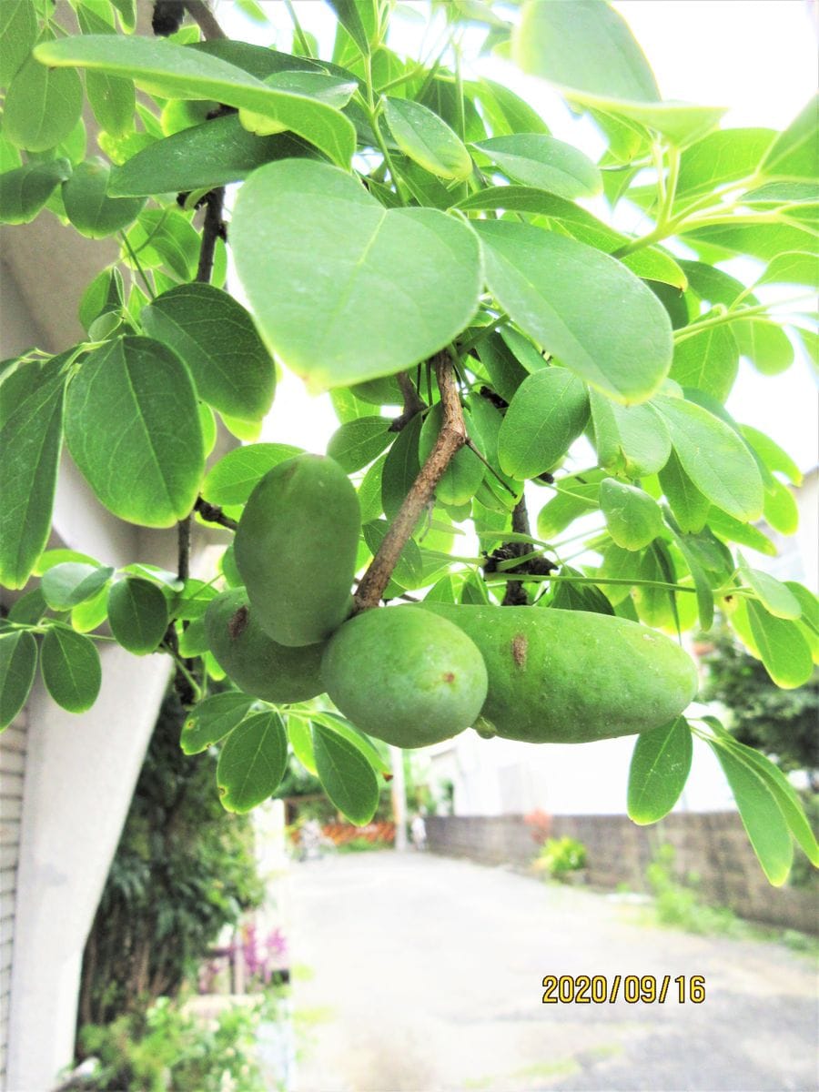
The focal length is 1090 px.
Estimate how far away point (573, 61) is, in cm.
23.1
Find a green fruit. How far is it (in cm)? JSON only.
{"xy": [573, 672], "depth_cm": 28.8}
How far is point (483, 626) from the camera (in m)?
0.30
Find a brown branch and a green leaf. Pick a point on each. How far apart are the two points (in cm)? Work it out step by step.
Brown branch: pixel (416, 490), depth ~ 26.5 cm
Green leaf: pixel (206, 84), depth ~ 23.6 cm
Gap in the image plane ~ 9.7 cm
Depth gap = 26.5 - 23.6 = 2.9 cm
Distance = sqrt(gap in the image plane**2 + depth gap**2) = sqrt(9.7**2 + 2.9**2) = 10.1 cm
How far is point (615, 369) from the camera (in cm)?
24.7
